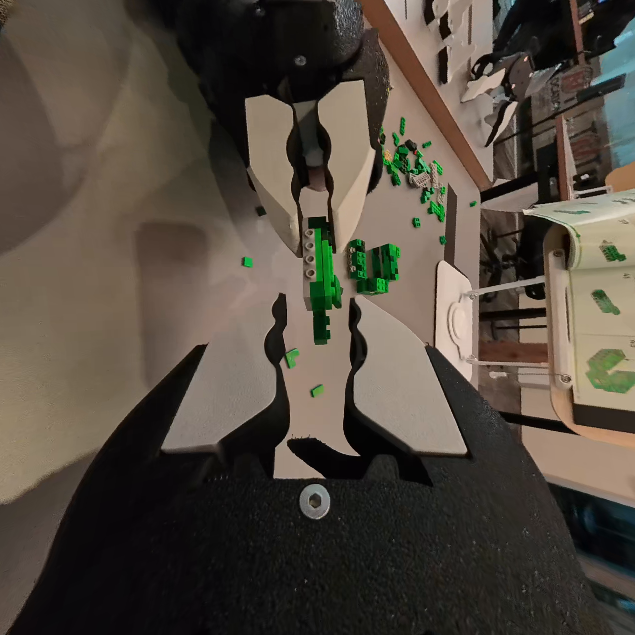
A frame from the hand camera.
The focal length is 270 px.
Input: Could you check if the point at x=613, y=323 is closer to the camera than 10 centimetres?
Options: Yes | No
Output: No
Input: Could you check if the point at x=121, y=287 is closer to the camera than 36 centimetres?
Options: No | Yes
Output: Yes
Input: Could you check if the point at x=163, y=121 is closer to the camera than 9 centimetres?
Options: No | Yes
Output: No
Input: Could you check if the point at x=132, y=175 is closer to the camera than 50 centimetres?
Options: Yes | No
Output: Yes
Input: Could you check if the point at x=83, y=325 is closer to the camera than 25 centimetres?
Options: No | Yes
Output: Yes
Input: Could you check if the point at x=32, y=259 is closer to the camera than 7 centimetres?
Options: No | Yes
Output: No
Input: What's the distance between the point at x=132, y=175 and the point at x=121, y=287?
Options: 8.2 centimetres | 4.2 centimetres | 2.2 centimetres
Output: 8.2 centimetres
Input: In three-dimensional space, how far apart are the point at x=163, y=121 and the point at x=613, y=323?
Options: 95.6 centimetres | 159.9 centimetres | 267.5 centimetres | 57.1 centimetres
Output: 57.1 centimetres
